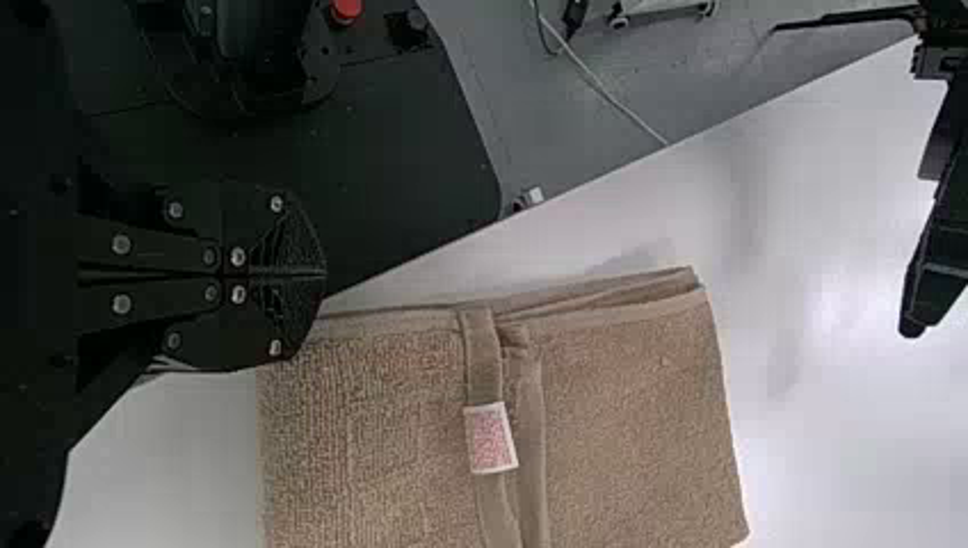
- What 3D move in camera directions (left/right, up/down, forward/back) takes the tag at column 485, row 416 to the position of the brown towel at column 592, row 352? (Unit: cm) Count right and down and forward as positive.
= (+5.9, -1.9, +5.8)
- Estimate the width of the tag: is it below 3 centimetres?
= yep
